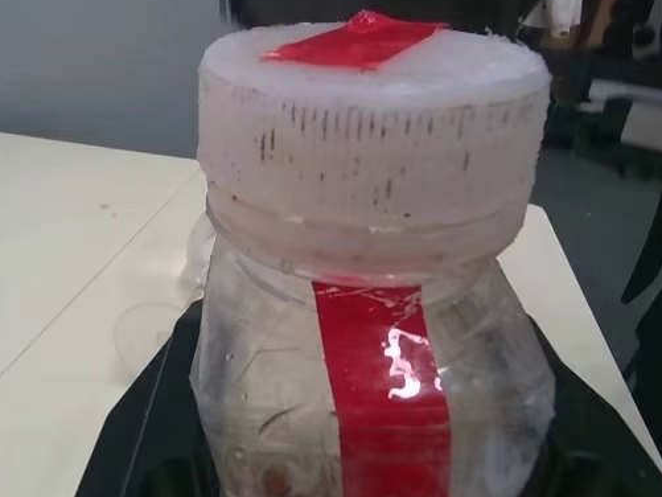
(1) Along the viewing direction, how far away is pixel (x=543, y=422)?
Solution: 6.3 cm
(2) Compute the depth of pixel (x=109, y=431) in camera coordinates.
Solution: 6.1 cm
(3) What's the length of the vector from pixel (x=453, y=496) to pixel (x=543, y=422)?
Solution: 1.4 cm
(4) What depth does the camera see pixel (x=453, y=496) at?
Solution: 6.1 cm
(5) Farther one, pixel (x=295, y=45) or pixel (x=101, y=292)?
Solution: Pixel (x=101, y=292)
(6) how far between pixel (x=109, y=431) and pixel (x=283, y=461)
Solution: 2.2 cm
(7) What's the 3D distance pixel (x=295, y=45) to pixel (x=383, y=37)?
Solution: 1.2 cm
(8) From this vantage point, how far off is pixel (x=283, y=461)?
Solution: 5.9 cm
